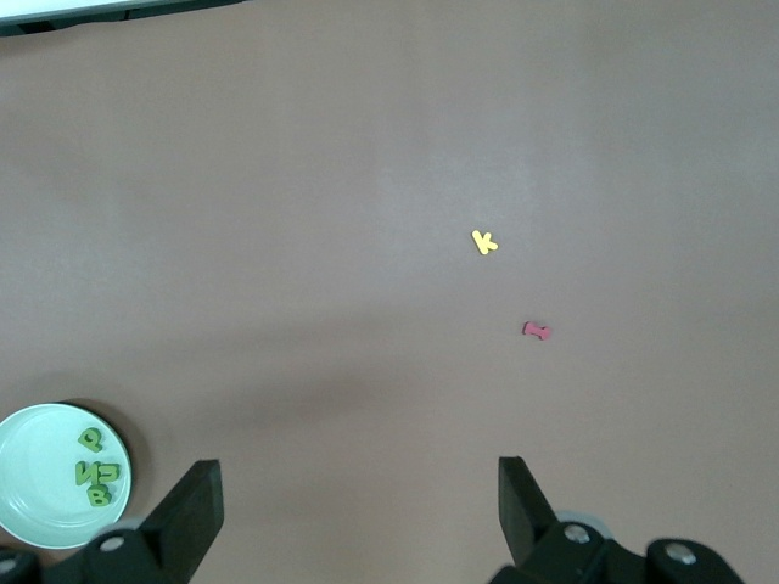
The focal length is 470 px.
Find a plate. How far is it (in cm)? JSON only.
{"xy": [50, 511], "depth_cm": 64.2}
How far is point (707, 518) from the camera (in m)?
0.641
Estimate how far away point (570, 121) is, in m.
0.603
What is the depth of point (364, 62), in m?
0.601
